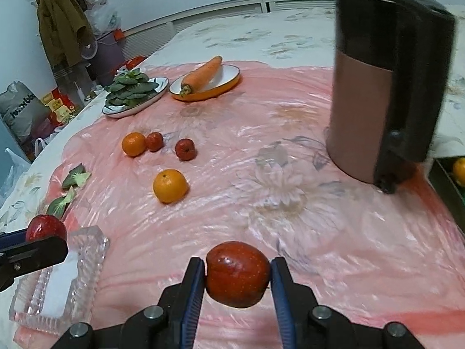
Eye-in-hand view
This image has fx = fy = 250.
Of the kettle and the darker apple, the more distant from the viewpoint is the kettle.
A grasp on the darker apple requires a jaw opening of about 2.8 centimeters.
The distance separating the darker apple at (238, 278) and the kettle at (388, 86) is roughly 23.0 centimeters.
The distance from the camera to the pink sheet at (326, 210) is 26.5 centimeters.
